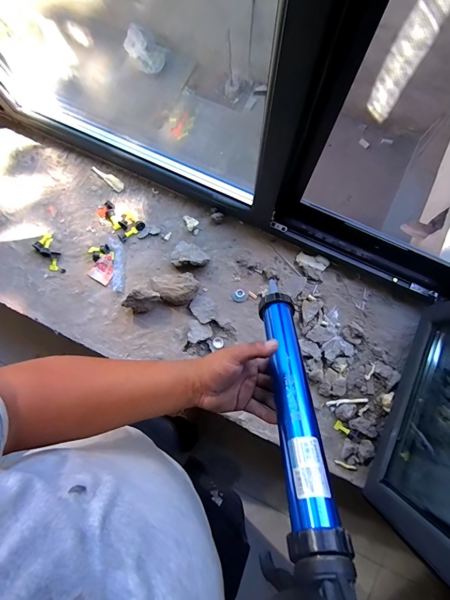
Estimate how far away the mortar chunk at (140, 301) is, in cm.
95.4
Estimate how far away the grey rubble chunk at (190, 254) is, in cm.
98.8
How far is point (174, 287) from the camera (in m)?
0.939
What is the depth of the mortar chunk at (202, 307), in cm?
96.7
